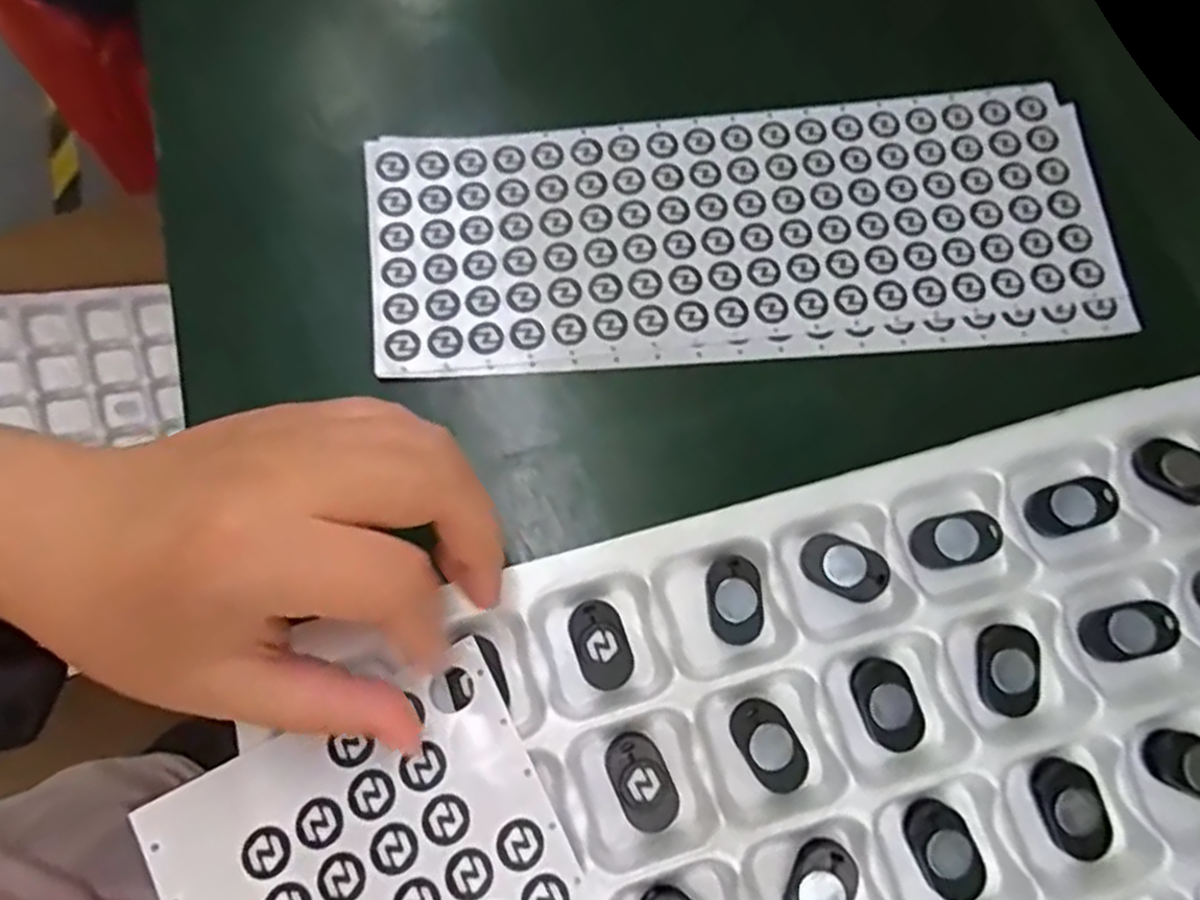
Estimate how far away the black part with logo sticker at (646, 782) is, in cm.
23.5
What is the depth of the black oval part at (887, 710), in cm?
24.2
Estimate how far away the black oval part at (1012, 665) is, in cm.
24.5
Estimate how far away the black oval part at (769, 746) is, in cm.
24.3
